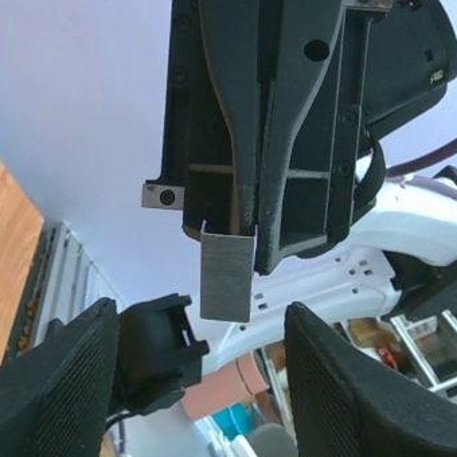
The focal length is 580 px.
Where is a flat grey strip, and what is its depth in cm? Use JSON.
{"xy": [226, 282], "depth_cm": 14.3}
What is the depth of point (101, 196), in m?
0.788
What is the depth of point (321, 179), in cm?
20.7
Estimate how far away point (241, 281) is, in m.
0.142
